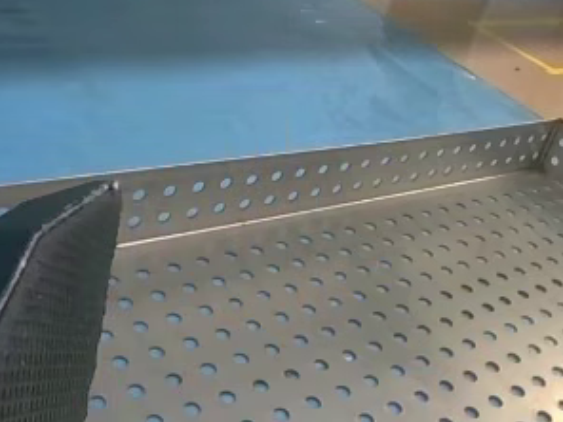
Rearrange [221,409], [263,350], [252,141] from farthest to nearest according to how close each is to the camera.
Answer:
[252,141] > [263,350] > [221,409]

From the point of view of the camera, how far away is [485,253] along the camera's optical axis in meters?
0.41

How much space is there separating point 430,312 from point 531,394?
0.06 m

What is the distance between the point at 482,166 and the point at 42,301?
42.9 cm

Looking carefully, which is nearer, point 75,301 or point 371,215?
point 75,301

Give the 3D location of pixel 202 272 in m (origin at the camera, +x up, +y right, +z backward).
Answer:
(-0.027, -0.035, -0.338)

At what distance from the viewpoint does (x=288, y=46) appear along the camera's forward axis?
1.923ft

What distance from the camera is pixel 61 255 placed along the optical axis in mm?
85

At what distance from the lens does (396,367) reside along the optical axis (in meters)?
0.32

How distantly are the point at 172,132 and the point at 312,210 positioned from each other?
0.318 ft

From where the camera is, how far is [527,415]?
12.40 inches

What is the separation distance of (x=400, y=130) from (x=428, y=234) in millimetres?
120

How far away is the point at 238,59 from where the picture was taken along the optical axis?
54.1cm

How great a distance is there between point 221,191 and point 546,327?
0.562 feet

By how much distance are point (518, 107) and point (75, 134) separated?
0.37 metres

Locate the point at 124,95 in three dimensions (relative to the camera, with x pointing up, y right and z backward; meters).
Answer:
(0.071, -0.096, -0.455)

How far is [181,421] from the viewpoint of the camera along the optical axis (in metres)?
0.27

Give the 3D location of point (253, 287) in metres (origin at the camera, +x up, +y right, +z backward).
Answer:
(-0.034, -0.012, -0.338)

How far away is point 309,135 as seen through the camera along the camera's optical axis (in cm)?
47.0

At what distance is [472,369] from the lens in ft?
1.08

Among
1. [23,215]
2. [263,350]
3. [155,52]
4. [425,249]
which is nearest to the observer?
[23,215]

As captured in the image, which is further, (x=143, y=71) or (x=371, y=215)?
(x=143, y=71)

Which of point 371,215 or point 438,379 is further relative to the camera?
point 371,215
